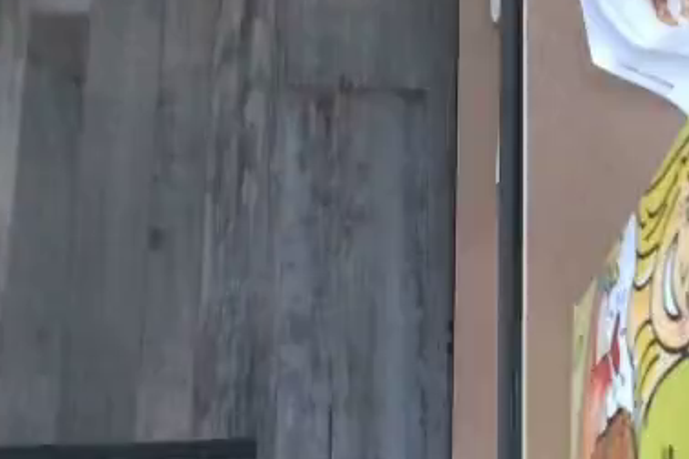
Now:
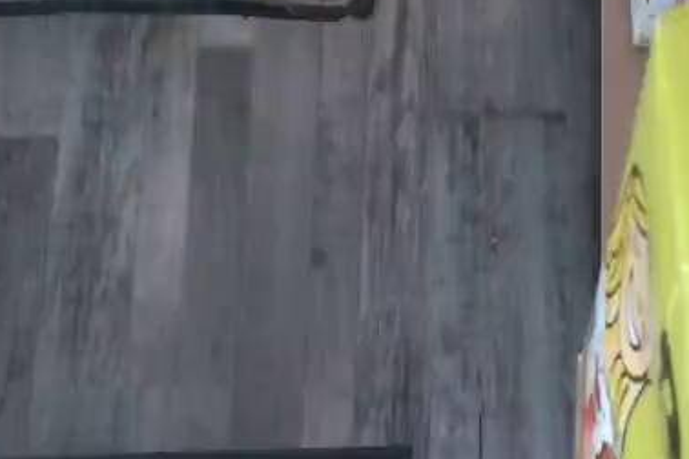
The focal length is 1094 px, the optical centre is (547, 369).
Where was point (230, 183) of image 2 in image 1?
[62, 157]
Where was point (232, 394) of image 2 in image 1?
[60, 384]
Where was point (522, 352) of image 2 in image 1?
[376, 340]
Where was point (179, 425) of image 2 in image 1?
[1, 417]
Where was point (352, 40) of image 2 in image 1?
[198, 9]
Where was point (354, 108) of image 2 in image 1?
[199, 80]
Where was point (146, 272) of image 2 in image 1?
out of view
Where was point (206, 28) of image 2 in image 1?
out of view
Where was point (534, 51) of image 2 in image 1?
[394, 26]
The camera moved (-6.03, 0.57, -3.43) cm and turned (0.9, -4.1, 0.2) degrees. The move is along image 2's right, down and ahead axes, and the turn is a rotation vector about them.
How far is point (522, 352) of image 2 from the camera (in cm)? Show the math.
Same point in image 1: (376, 340)
Lens distortion: small
With the camera's turn undone = (376, 340) rotated by (-0.9, 4.1, -0.2) degrees = (455, 358)
Parallax in x = 455 - 522 = -67 px
Pixels from centre = 455 - 547 = -92 px
Depth = (focal length * move right - pixels from centre * move ahead) / parallax = (1094 * (-6.03) - (-92) * (-3.43)) / (-67) = (-6596.82 - 315.56) / (-67) = -6912.38 / (-67) = 103.2 cm
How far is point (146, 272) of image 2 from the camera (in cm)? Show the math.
Same point in image 1: out of view, so can't triangulate
Depth by eye: about 104.4 cm
